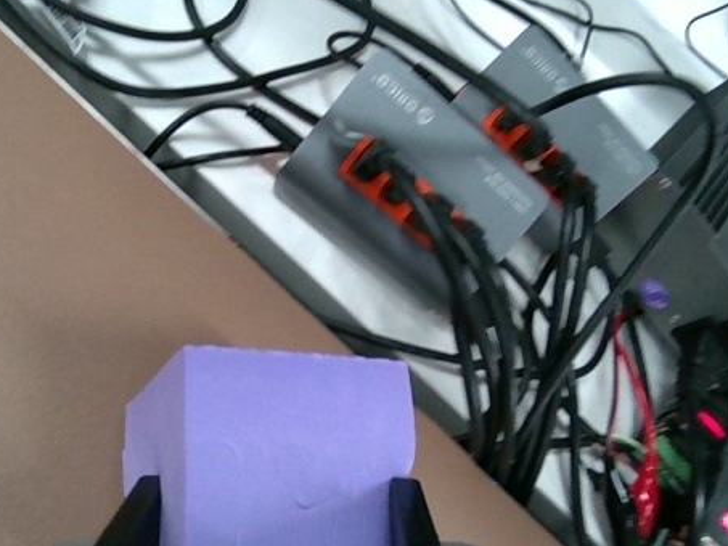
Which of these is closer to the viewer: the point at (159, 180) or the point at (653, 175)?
point at (159, 180)
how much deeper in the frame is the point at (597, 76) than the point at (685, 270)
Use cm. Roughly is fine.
12
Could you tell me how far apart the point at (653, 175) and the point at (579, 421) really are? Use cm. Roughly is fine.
13
